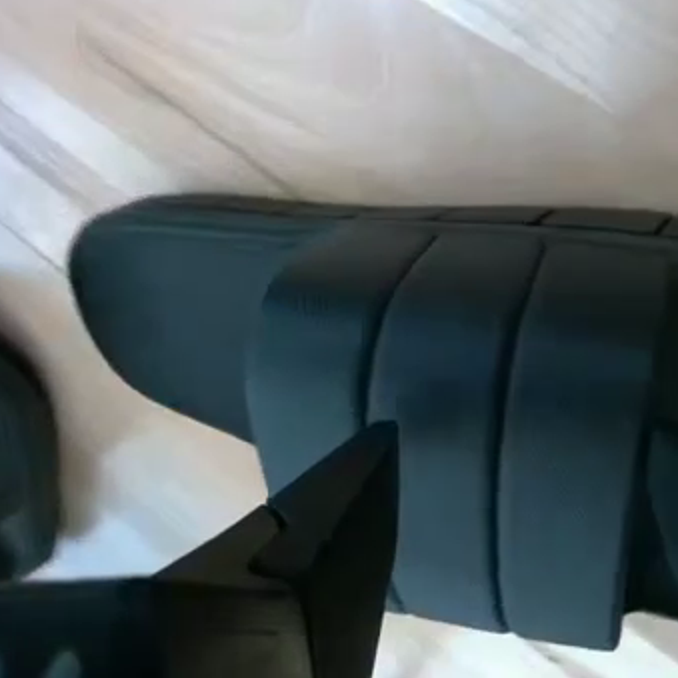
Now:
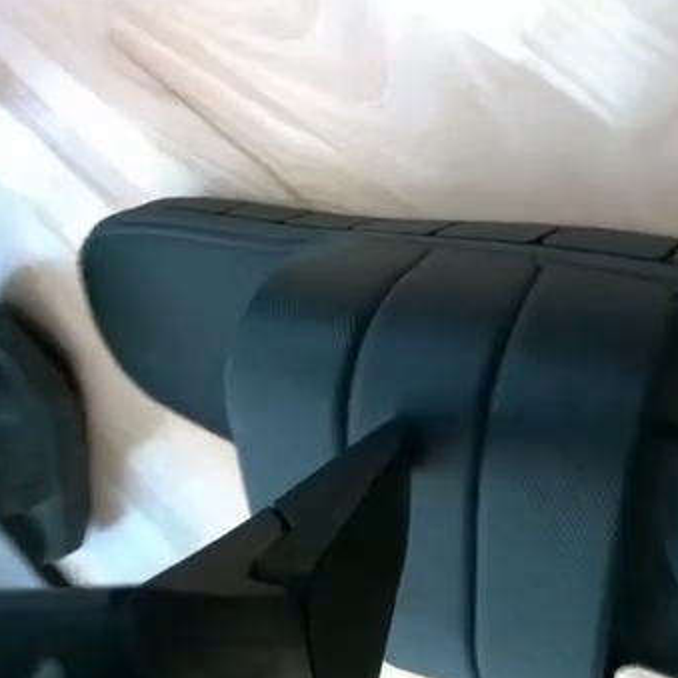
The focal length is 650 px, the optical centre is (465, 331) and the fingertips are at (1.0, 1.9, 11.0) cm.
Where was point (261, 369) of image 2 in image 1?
[280, 363]
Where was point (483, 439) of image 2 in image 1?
[502, 420]
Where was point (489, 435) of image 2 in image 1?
[507, 416]
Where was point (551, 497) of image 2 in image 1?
[564, 467]
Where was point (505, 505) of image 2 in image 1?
[522, 476]
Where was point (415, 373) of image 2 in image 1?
[432, 359]
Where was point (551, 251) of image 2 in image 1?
[550, 230]
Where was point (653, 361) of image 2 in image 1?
[657, 330]
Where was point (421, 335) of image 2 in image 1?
[437, 319]
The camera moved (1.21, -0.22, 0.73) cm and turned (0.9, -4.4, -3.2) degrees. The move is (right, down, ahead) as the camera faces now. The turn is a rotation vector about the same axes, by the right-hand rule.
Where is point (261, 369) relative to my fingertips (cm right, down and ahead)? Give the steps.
Match in image 1: (280, 363)
Lens distortion: small
With the camera's turn undone = (280, 363) rotated by (-0.9, 4.4, 3.2) degrees = (331, 364)
Disparity in x = 331 - 261 = 70 px
Pixels from centre = 331 - 465 = -134 px
Depth = (focal length × move right - pixels from centre × move ahead) / disparity = (650 × 1.21 - (-134) × 0.73) / 70 = (786.5 - (-97.82)) / 70 = 884.32 / 70 = 12.6 cm
Right of the camera = (x - centre x) × depth / focal length = (261 - 465) × 12.6 / 650 = -4.0 cm
Down from the camera = (y - centre y) × depth / focal length = (369 - 331) × 12.6 / 650 = 0.7 cm
Offset = (right, down, depth) - fingertips = (-4.0, 0.7, 12.6) - (1.0, 1.9, 11.0) = (-5.0, -1.2, 1.6) cm
Would the fingertips close on that exact spot? no
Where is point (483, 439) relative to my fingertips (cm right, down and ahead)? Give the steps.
Match in image 1: (502, 420)
Lens distortion: small
With the camera's turn undone = (502, 420) rotated by (-0.9, 4.4, 3.2) degrees = (547, 434)
Disparity in x = 547 - 483 = 64 px
Pixels from centre = 547 - 465 = 82 px
Depth = (focal length × move right - pixels from centre × move ahead) / disparity = (650 × 1.21 - 82 × 0.73) / 64 = (786.5 - 59.86) / 64 = 726.64 / 64 = 11.4 cm
Right of the camera = (x - centre x) × depth / focal length = (483 - 465) × 11.4 / 650 = 0.3 cm
Down from the camera = (y - centre y) × depth / focal length = (439 - 331) × 11.4 / 650 = 1.9 cm
Offset = (right, down, depth) - fingertips = (0.3, 1.9, 11.4) - (1.0, 1.9, 11.0) = (-0.7, 0.0, 0.4) cm
Would the fingertips close on that exact spot? yes
